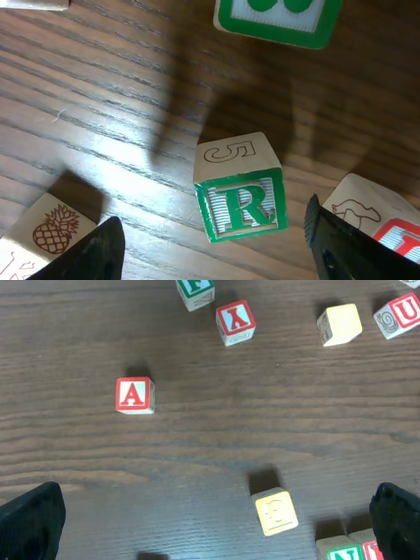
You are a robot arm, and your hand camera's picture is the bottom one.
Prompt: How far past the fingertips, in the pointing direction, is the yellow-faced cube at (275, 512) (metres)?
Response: 0.125 m

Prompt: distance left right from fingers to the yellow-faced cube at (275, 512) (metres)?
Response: right by 0.051 m

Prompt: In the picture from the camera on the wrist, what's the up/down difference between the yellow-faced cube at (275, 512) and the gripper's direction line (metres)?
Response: down by 0.140 m

